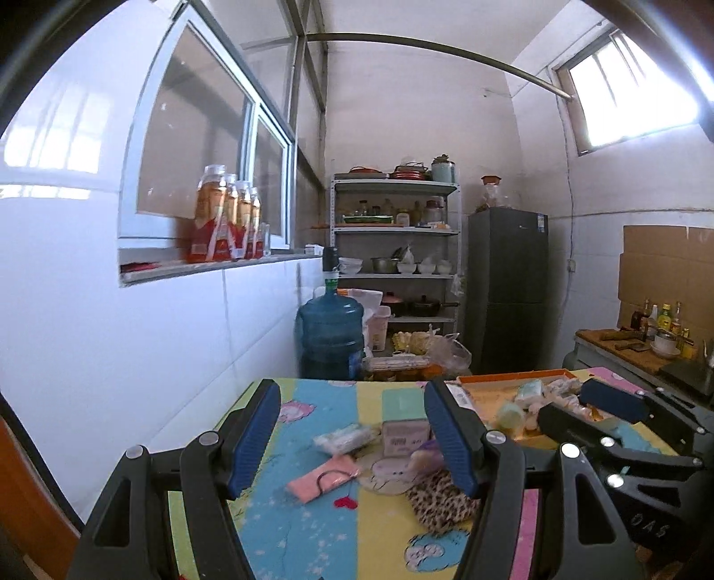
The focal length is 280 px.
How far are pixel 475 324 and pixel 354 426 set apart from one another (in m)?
1.982

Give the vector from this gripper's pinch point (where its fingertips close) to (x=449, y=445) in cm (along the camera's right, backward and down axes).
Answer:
(3.3, 4.7, 1.2)

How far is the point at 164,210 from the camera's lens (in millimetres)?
378

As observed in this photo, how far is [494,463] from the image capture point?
2.52 inches

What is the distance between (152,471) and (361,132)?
2696 millimetres

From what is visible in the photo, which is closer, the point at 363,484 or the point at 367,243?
the point at 363,484

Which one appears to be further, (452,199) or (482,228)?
(452,199)

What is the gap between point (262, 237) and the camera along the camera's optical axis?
66.5 centimetres

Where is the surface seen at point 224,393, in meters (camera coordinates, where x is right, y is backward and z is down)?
(-0.246, -0.464, 0.155)

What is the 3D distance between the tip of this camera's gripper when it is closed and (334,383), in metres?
0.464

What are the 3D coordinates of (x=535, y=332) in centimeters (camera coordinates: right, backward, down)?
(149.0, -189.0, 17.0)

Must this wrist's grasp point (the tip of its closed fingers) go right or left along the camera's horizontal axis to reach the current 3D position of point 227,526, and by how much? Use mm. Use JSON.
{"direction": "left", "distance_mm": 29}

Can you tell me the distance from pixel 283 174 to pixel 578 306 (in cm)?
219.2

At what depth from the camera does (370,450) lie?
1.184 feet

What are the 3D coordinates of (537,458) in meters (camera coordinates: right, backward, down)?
(0.059, -0.064, 0.047)

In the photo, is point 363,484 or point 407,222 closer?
point 363,484

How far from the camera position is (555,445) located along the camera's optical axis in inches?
11.62

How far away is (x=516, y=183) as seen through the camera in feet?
7.096

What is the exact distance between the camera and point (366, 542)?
20.5 centimetres

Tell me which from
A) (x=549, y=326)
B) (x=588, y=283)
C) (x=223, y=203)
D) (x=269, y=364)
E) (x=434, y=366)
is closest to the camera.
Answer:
(x=223, y=203)

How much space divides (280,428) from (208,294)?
258 millimetres

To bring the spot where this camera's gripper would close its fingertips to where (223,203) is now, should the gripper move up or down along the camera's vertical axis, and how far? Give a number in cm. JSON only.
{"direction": "up", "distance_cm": 23.4}

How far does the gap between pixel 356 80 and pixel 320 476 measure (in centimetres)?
305.8

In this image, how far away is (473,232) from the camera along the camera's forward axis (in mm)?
2093

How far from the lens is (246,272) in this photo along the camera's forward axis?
0.593m

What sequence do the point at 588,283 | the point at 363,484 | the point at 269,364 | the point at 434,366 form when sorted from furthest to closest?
the point at 588,283 > the point at 434,366 > the point at 269,364 > the point at 363,484

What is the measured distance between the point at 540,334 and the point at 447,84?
260.8cm
